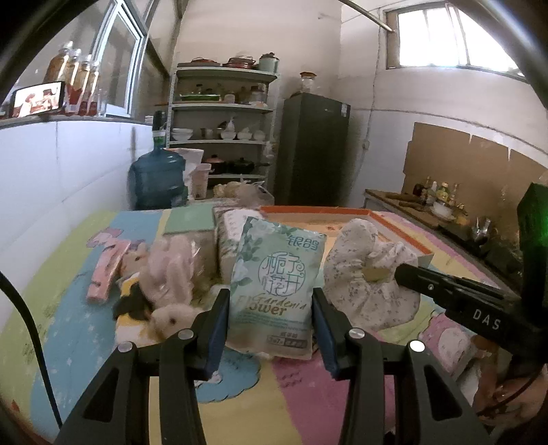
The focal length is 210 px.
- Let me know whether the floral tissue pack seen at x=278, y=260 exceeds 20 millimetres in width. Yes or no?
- Yes.
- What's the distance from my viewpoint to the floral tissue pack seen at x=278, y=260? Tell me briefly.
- Maybe 113 millimetres.
